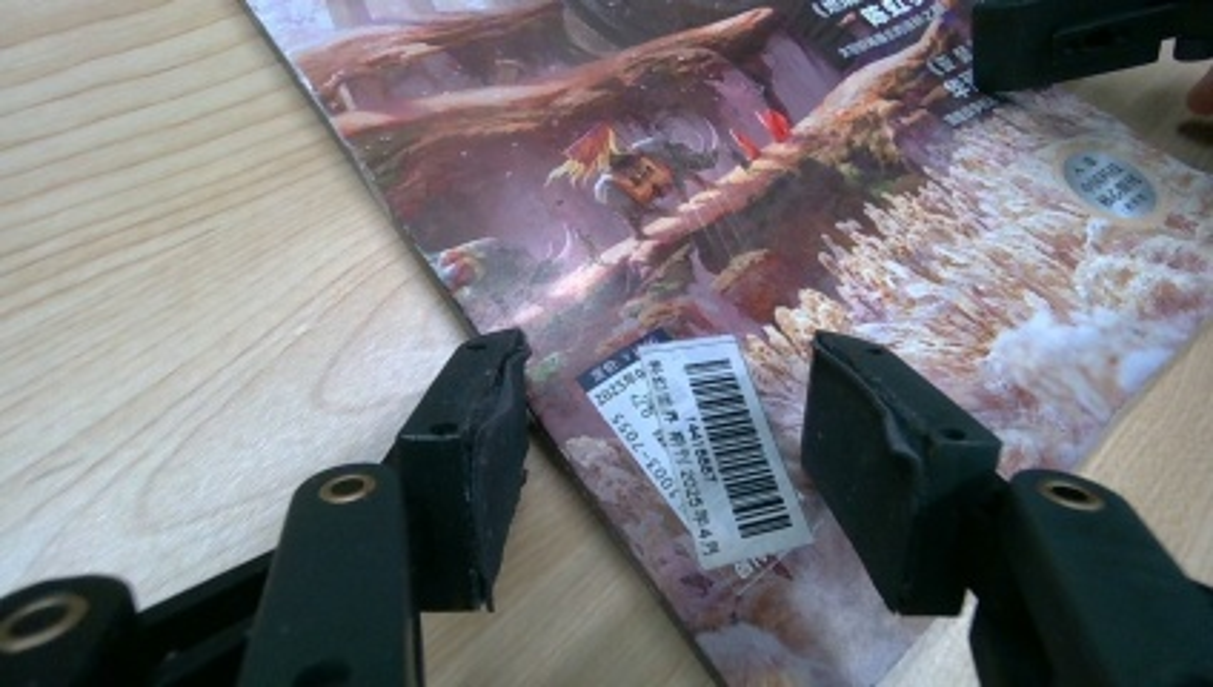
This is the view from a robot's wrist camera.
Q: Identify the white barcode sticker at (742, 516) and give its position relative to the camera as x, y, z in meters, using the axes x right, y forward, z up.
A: (0.021, 0.094, -0.026)
